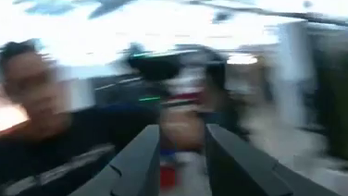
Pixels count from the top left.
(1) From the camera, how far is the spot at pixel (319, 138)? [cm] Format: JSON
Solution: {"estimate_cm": 72.0}
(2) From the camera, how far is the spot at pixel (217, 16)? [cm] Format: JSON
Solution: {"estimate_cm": 376.4}
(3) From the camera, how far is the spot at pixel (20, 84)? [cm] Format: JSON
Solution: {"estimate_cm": 56.2}
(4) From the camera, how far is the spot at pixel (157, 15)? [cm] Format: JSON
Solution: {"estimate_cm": 370.7}
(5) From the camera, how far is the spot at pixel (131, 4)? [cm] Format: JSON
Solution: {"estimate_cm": 363.2}
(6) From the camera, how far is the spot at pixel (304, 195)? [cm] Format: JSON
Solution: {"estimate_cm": 6.3}
